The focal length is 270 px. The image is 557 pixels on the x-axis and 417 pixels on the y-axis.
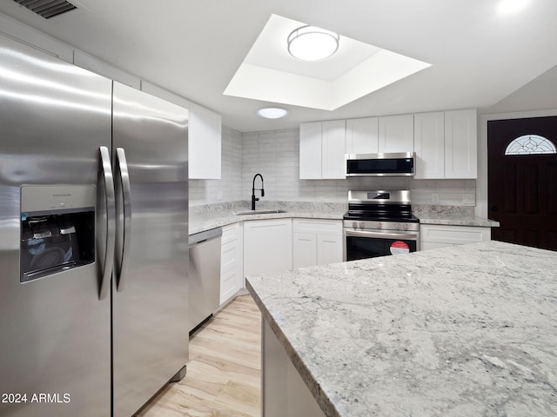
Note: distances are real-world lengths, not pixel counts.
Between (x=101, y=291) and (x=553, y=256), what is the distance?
6.70 ft

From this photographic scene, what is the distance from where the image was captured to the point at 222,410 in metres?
1.51

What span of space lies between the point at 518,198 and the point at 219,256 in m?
3.50

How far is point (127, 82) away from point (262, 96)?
1.19 meters

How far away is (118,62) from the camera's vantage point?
1860 mm

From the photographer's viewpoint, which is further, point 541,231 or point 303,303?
point 541,231

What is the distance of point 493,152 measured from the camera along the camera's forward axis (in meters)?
3.24

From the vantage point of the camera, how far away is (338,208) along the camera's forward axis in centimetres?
372

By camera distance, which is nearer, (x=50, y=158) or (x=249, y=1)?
(x=50, y=158)

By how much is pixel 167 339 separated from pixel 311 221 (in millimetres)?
2091

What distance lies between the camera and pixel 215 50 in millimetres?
1737

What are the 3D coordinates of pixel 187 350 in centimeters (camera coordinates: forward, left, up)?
(179, 61, -96)

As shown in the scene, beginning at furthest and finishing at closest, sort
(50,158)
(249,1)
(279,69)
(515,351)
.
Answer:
(279,69) > (249,1) > (50,158) > (515,351)

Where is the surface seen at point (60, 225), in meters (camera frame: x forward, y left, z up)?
(1.11, 0.92, -0.07)

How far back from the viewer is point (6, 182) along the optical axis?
89cm

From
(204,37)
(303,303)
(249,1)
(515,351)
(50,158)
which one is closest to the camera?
(515,351)

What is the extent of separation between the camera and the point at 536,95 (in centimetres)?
275

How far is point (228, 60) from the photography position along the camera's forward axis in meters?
1.87

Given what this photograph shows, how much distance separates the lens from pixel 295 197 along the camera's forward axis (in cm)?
393

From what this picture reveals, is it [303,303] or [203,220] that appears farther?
[203,220]

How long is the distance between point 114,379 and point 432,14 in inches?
95.6

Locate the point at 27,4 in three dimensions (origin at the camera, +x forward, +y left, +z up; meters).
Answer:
(1.28, 1.21, 0.99)

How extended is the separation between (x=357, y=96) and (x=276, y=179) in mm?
1760
